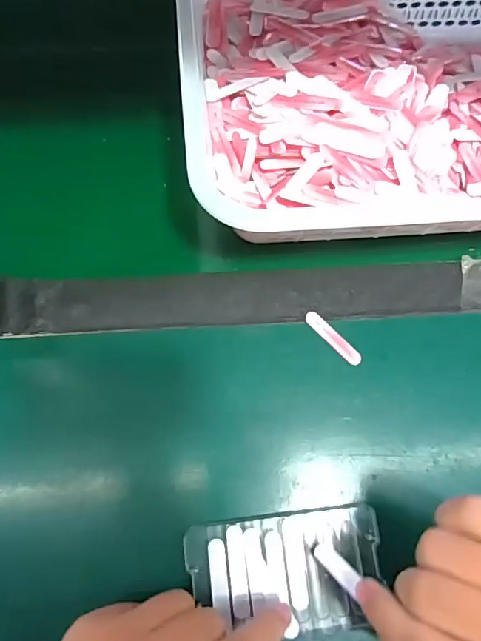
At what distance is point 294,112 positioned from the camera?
33.4cm

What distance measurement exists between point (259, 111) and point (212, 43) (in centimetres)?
8.1

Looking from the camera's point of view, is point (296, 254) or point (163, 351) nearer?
point (163, 351)

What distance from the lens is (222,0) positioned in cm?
38.1

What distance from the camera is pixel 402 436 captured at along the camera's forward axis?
0.321 metres

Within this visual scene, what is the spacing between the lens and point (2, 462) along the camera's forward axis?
31.0 cm

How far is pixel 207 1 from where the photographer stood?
0.380 meters

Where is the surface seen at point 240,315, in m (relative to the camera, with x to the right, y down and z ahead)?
(0.000, -0.004, 0.342)

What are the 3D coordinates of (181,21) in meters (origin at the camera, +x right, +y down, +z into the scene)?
(-0.043, -0.218, 0.334)

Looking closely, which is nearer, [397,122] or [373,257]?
[397,122]

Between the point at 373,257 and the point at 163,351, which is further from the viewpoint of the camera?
the point at 373,257

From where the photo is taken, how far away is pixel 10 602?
27.7 centimetres

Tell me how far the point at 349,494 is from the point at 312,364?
0.091 m

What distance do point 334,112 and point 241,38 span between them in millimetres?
106

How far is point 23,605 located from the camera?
0.906 ft

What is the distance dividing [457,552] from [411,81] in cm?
31.4

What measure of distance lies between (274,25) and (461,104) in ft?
0.538

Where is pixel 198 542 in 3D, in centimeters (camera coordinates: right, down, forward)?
(-2.6, 13.9, 28.8)

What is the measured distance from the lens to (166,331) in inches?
12.90

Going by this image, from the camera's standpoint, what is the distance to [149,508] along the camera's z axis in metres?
0.303

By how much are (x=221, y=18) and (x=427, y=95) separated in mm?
176
